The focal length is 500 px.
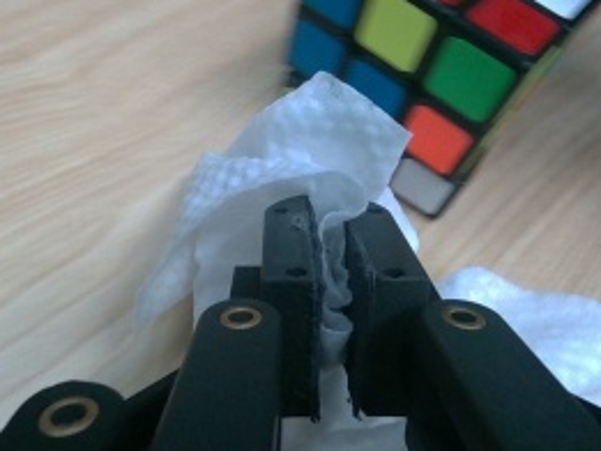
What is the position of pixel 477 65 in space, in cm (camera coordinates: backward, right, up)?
(-10.7, 3.7, 3.4)

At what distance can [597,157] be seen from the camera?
0.558 feet

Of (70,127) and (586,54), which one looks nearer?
(70,127)

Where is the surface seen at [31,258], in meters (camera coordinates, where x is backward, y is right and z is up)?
(-0.114, -0.063, -0.008)

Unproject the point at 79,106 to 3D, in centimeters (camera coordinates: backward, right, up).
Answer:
(-14.0, -6.3, 3.4)

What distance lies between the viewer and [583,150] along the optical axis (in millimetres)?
171

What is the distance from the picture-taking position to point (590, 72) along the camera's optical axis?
19.4cm

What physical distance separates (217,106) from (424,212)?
68 millimetres

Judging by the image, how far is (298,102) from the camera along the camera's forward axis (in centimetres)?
9.1

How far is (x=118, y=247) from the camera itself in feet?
0.394

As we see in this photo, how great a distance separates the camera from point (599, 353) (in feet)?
0.338

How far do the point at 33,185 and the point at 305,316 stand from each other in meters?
0.089

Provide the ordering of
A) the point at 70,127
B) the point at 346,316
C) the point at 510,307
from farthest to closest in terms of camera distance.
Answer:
1. the point at 70,127
2. the point at 510,307
3. the point at 346,316

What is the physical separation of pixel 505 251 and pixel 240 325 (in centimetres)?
10.0

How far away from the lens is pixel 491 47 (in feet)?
0.337

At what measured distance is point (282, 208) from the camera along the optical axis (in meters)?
0.087

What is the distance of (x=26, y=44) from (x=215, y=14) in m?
0.062

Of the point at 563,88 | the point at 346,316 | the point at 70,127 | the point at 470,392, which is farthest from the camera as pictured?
the point at 563,88

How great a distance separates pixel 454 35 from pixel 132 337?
0.312ft

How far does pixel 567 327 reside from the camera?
106mm

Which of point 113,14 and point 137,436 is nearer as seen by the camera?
point 137,436

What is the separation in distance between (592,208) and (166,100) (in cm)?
13.4
